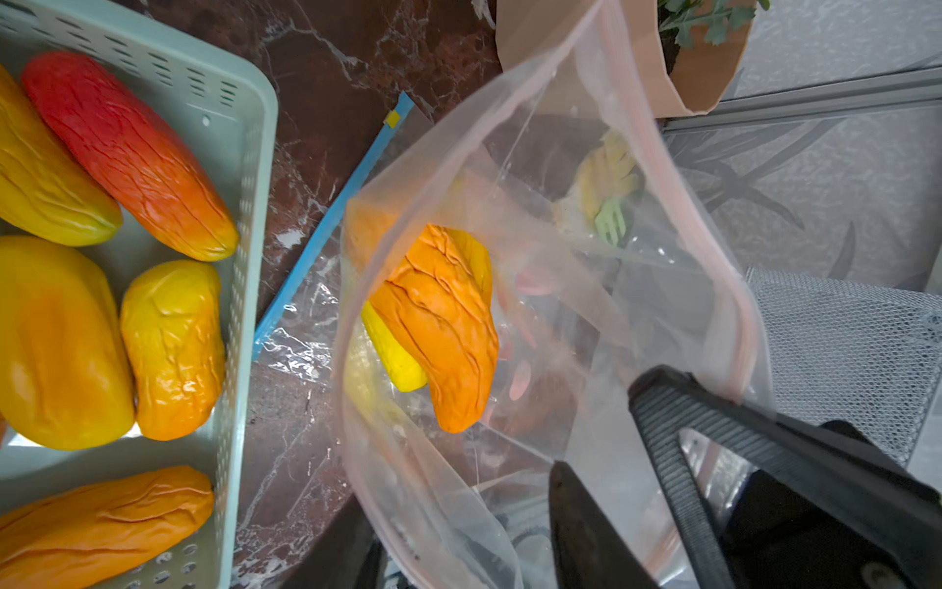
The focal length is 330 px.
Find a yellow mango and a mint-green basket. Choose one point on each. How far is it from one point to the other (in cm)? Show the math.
Yellow mango: at (171, 334), depth ≈ 21.0 cm
Mint-green basket: at (204, 89), depth ≈ 20.0 cm
Offset in the image plane ≈ 14.4 cm
Depth offset = 21.0 - 20.0 = 1.0 cm
Distance = √(offset in the image plane² + depth offset²) = √(14.4² + 1.0²) = 14.4 cm
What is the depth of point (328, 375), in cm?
33.1
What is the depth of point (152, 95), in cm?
21.0
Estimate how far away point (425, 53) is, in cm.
31.9
